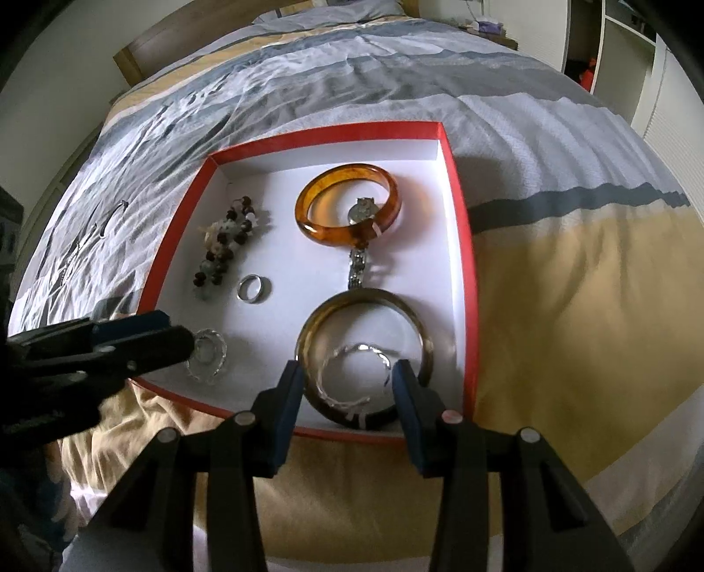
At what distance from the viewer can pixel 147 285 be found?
0.512 feet

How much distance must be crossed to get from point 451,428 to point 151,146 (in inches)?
24.91

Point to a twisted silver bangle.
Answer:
(354, 374)

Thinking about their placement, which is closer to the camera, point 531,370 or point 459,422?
point 459,422

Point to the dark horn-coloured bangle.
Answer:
(423, 339)

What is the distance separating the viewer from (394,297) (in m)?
0.15

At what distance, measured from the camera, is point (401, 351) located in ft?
0.47

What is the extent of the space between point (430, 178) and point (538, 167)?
10.2cm

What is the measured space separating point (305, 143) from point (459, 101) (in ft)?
0.63

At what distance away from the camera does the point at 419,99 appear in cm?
23.9

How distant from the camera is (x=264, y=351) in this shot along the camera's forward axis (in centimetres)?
15.8

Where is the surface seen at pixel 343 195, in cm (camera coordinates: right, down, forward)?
(-0.3, -7.6, 19.5)

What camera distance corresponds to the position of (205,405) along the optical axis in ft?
0.40

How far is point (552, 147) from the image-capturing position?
0.574ft

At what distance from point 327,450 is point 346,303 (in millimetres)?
83

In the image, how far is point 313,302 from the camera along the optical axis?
16.5 centimetres

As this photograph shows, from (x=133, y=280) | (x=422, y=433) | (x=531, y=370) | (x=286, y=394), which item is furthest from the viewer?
(x=133, y=280)

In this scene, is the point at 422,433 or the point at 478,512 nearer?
the point at 478,512

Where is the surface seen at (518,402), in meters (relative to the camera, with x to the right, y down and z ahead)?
(0.091, 0.056, 0.115)
